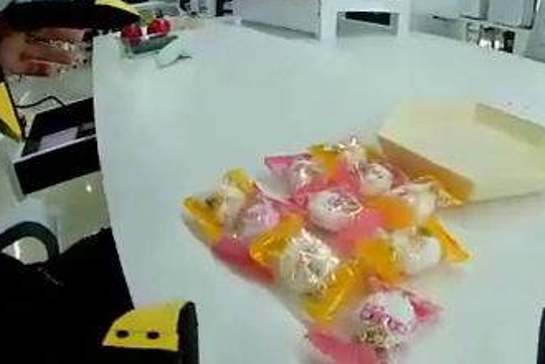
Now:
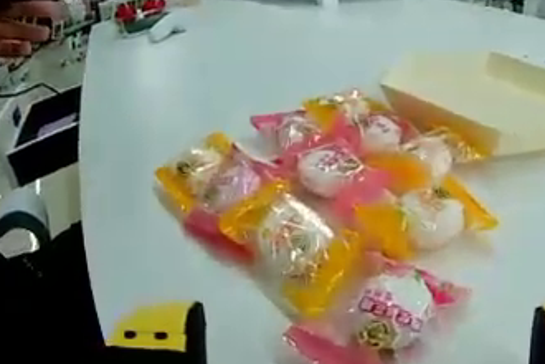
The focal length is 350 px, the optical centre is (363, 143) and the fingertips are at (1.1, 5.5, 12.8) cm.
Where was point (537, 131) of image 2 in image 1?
[506, 181]
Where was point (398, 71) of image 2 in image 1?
[393, 123]
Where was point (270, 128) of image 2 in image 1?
[281, 169]
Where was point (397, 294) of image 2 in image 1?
[388, 307]
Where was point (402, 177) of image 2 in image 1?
[392, 218]
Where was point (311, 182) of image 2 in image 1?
[320, 220]
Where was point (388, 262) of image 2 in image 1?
[382, 284]
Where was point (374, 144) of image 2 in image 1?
[370, 189]
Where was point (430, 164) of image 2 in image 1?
[416, 207]
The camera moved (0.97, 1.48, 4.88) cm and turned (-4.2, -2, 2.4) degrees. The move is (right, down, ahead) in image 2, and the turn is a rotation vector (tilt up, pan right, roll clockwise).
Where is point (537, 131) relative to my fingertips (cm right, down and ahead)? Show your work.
Same point in image 1: (506, 181)
Lens distortion: too large to triangulate
Estimated depth ~ 22.6 cm
Right of the camera ~ 12.3 cm
Down from the camera ~ -0.8 cm
Offset = (right, down, depth) - fingertips = (12.3, -0.8, 22.6) - (1.1, 5.5, 12.8) = (11.2, -6.3, 9.8) cm
Between the fingers? no
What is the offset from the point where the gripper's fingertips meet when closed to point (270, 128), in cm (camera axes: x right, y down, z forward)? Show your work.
Same point in image 1: (281, 169)
Lens distortion: small
With the camera's turn undone = (281, 169) rotated by (4.2, 2, -2.4) degrees = (295, 146)
Disparity in x = 295 - 270 = 25 px
Pixels from centre = 295 - 363 = -68 px
Depth = (focal length * move right - pixels from centre * move ahead) / disparity = (350 * 0.97 - (-68) * 4.88) / 25 = (339.5 - (-331.84)) / 25 = 671.34 / 25 = 26.9 cm
Right of the camera ~ -7.4 cm
Down from the camera ~ -1.2 cm
Offset = (right, down, depth) - fingertips = (-7.4, -1.2, 26.9) - (1.1, 5.5, 12.8) = (-8.5, -6.7, 14.1) cm
Between the fingers? no
